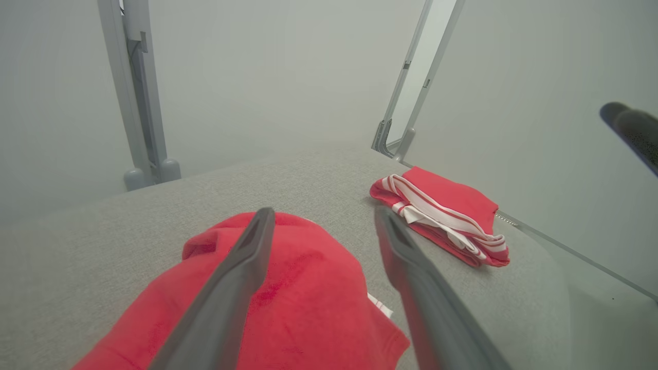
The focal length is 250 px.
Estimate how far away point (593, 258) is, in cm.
82.7
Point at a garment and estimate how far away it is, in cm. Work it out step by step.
Location: (446, 209)
Edges: (390, 175), (508, 249)
Span in pixels = sqrt((508 - 390)**2 + (249 - 175)**2) = 139 px
True span ~ 16.2 cm
Distance from the camera = focal length * true span / span in pixels = 250 * 16.2 / 139 = 29.1 cm
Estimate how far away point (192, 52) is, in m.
0.503
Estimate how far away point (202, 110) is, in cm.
58.5
